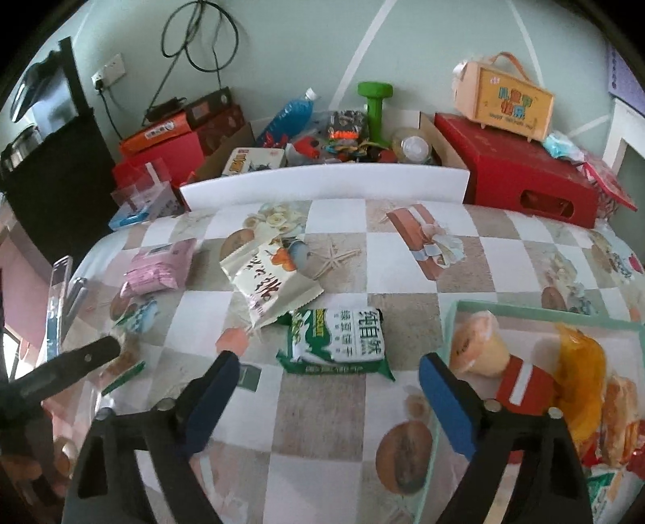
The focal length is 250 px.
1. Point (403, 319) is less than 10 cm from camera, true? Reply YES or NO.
NO
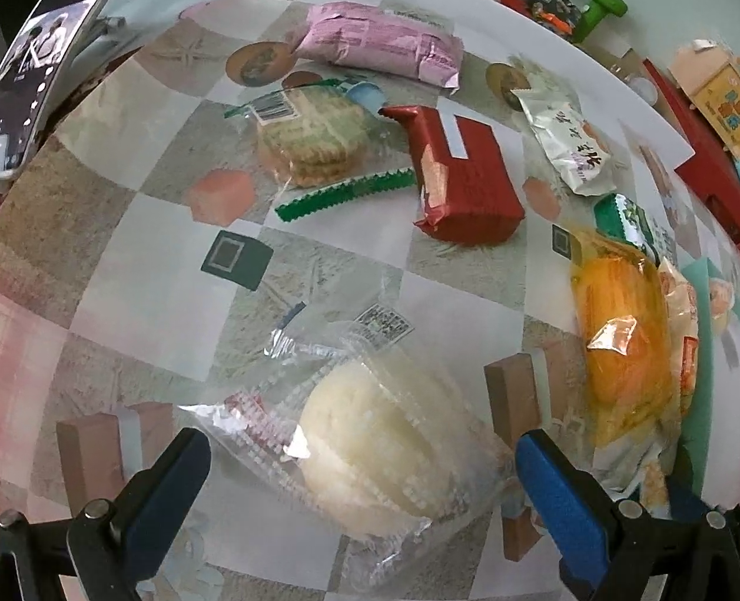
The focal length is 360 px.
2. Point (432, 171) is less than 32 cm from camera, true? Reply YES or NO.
YES
